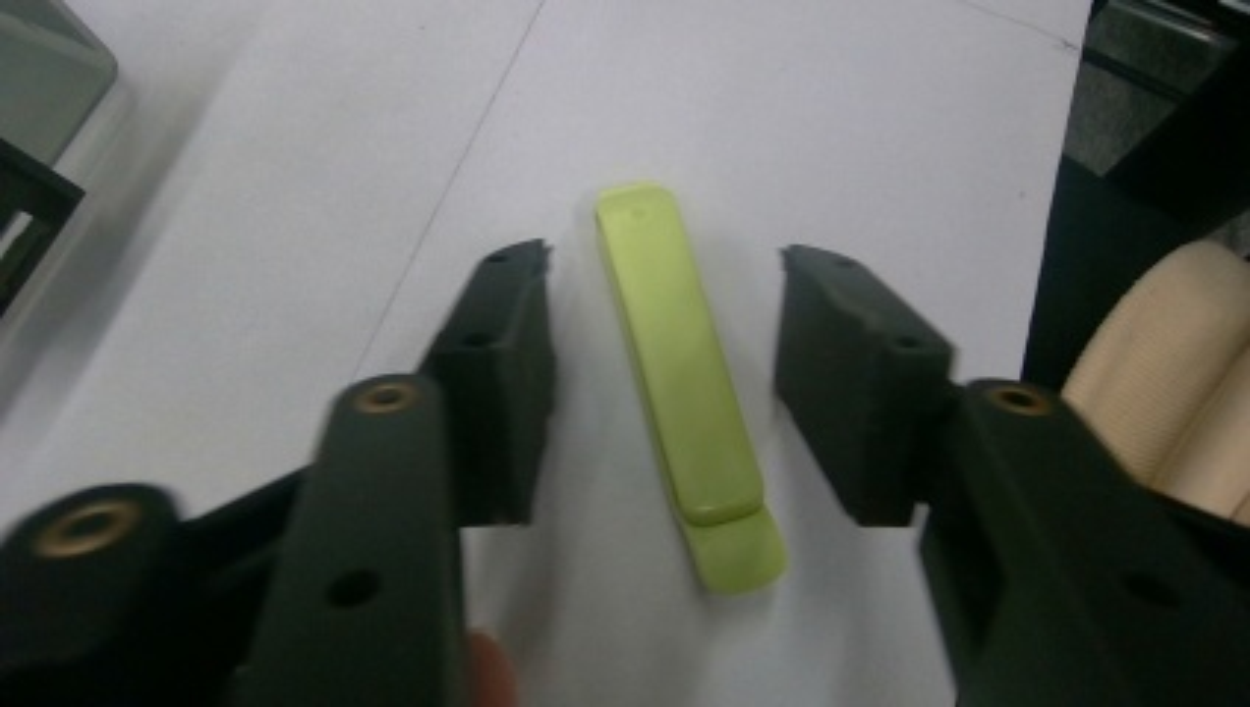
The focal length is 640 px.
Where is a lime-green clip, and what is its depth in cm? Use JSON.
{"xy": [691, 387], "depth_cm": 9.9}
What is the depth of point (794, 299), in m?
0.096
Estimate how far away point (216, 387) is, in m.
0.103
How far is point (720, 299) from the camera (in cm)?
11.6
